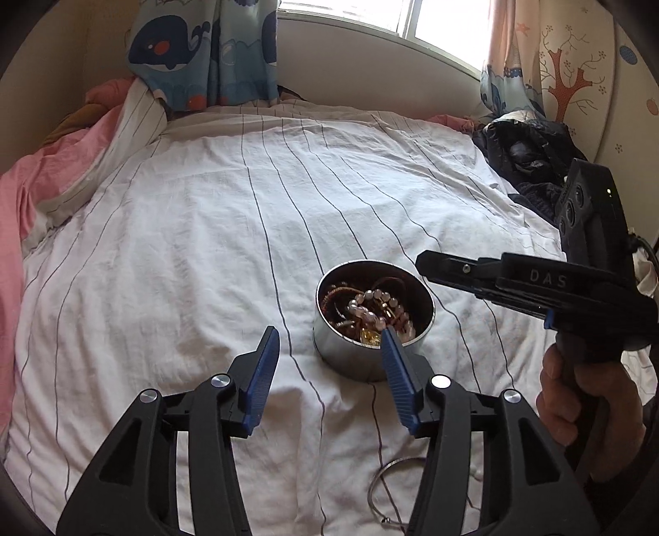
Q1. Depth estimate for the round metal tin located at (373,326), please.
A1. around 0.186 m

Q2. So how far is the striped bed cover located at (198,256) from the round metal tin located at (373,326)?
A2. around 0.176 m

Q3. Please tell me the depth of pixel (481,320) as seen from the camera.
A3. around 0.225 m

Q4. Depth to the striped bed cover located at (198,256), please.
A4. around 0.228 m

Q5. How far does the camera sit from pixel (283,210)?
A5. around 0.342 m

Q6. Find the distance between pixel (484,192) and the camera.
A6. around 0.548 m

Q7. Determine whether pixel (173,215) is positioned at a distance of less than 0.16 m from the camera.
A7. no

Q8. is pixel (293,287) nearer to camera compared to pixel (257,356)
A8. no

